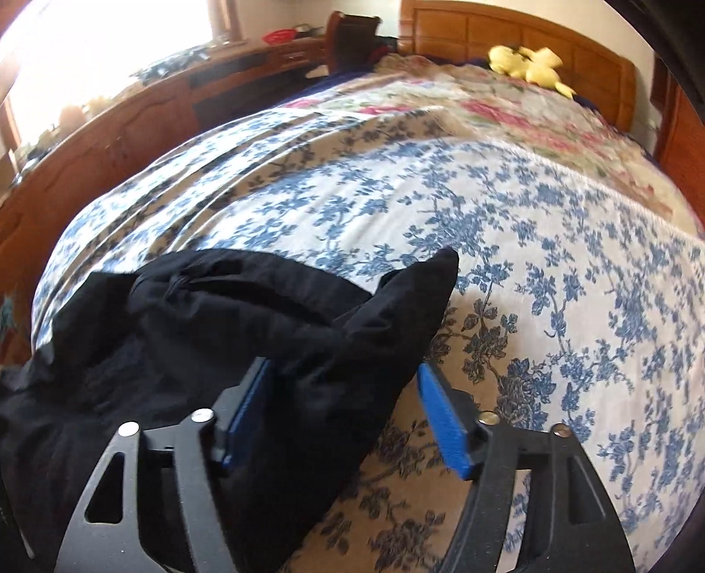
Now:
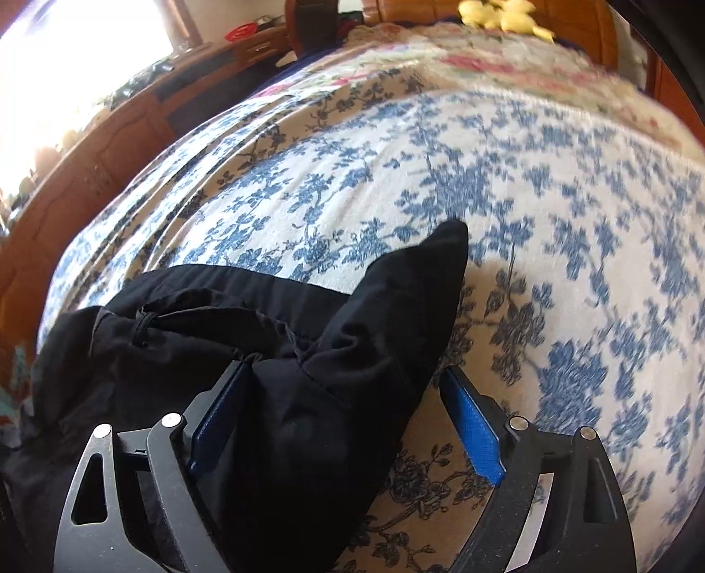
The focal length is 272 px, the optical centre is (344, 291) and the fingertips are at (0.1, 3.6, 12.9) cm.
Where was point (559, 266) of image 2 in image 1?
[527, 303]
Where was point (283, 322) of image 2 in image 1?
[313, 302]
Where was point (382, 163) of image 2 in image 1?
[396, 198]
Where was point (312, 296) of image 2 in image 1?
[341, 286]
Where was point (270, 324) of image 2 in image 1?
[300, 303]
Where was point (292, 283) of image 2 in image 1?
[323, 273]
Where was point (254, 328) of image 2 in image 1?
[285, 305]
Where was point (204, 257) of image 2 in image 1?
[235, 247]
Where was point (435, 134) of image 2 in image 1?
[444, 180]
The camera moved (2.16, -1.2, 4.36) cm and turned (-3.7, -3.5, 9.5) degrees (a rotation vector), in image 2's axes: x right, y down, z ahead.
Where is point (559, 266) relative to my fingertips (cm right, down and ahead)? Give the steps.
Same point in image 1: (527, 303)
Lens distortion: too large to triangulate
Estimated depth ≈ 13.6 cm
Right of the camera ≈ 14.1 cm
Down from the camera ≈ -1.6 cm
Offset = (right, down, depth) - fingertips = (14.1, -1.6, 13.6) - (0.1, 3.6, 12.9) = (14.0, -5.2, 0.7) cm
Between the fingers? no
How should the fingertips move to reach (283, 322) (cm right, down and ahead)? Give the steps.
Same point in image 1: (313, 302)
Lens distortion: small
Corrected for the turn = (313, 302) rotated by (3.7, 3.5, -9.5) degrees = (330, 288)
Parallax in x = 330 - 283 = 47 px
Pixels from centre = 330 - 344 = -14 px
Depth = (focal length × move right - pixels from centre × move ahead) / parallax = (272 × 2.16 - (-14) × 4.36) / 47 = (587.52 - (-61.04)) / 47 = 648.56 / 47 = 13.8 cm
Right of the camera = (x - centre x) × depth / focal length = (283 - 344) × 13.8 / 272 = -3.1 cm
Down from the camera = (y - centre y) × depth / focal length = (322 - 291) × 13.8 / 272 = 1.6 cm
Offset = (right, down, depth) - fingertips = (-3.1, 1.6, 13.8) - (0.1, 3.6, 12.9) = (-3.2, -2.0, 0.9) cm
Between the fingers? maybe
